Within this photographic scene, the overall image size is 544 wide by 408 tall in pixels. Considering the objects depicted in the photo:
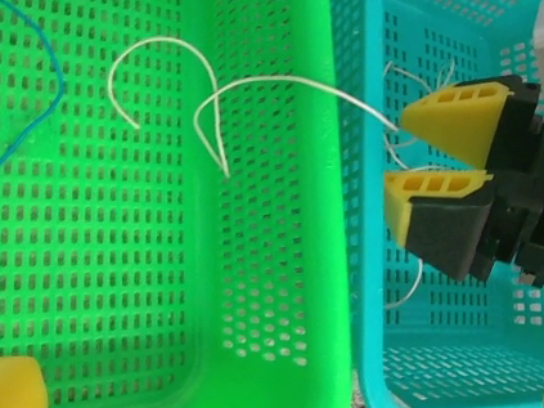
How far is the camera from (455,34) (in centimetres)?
45.1

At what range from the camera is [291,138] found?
257 mm

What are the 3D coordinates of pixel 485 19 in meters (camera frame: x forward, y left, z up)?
(0.449, -0.194, 0.167)

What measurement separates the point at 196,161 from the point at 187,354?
0.114 m

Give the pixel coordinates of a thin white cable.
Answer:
(274,79)

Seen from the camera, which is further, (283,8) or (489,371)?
(489,371)

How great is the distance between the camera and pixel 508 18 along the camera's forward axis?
444 millimetres

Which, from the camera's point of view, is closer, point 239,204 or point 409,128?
point 239,204

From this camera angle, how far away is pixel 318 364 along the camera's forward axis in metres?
0.234

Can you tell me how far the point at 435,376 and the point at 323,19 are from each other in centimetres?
21.7

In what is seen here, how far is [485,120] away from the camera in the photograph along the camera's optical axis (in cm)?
28.7

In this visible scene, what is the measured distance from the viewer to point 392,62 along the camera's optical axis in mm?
407

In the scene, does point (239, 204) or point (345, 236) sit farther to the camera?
point (239, 204)

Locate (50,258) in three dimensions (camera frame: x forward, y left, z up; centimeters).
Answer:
(26.7, 11.6, -2.8)

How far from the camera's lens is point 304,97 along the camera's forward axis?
0.251 meters

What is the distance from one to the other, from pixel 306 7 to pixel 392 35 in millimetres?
181

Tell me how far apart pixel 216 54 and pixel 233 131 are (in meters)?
0.056

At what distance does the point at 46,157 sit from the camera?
0.892 feet

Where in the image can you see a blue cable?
[50,55]
